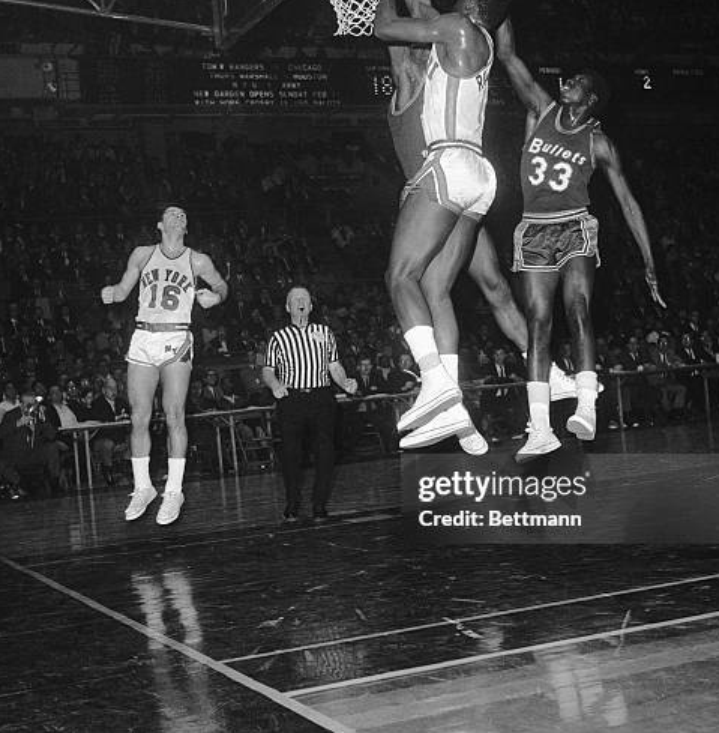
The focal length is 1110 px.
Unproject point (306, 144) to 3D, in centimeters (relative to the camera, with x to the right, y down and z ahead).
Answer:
(-115, -483, 2416)

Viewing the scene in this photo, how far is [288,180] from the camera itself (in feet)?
75.1

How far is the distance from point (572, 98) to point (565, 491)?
77.7 inches

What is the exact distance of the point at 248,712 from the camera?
3408 mm

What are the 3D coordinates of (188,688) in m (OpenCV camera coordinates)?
(-0.57, 1.07, 3.72)

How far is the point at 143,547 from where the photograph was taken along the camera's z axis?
23.3ft

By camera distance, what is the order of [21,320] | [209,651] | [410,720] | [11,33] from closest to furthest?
[410,720], [209,651], [21,320], [11,33]

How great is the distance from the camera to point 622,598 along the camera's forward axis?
4679mm

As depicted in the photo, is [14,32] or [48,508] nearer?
[48,508]

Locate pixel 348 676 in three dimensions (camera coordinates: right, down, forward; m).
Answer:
(-0.04, 1.03, 3.74)

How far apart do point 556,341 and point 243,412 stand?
4061 millimetres

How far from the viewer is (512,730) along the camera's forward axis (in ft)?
10.3

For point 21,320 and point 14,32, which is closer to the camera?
point 21,320

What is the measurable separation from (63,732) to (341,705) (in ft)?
2.76

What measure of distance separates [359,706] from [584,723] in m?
0.68

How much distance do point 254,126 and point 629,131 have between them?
9174 millimetres

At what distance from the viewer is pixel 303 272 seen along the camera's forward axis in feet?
66.7

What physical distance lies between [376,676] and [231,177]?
19.6 m

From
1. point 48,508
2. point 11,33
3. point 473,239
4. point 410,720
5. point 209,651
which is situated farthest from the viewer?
point 11,33

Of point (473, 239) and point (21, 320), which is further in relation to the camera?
point (21, 320)

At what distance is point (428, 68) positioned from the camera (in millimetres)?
4796

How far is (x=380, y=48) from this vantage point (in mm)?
23494

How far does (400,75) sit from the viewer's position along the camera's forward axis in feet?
16.5
